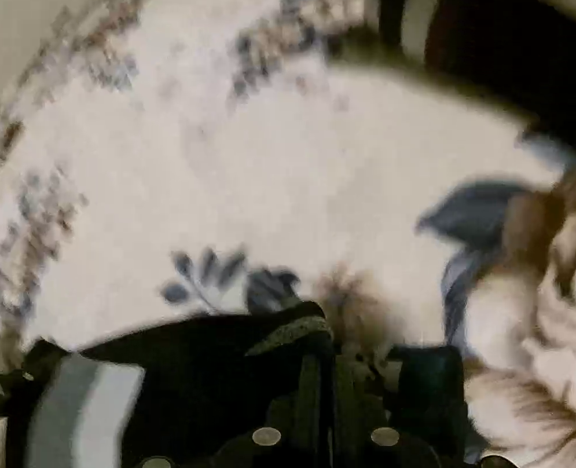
measured depth of point (370, 227) (cm):
17.9
measured depth of point (557, 465) (cm):
9.8
measured depth of point (81, 271) (cm):
26.4
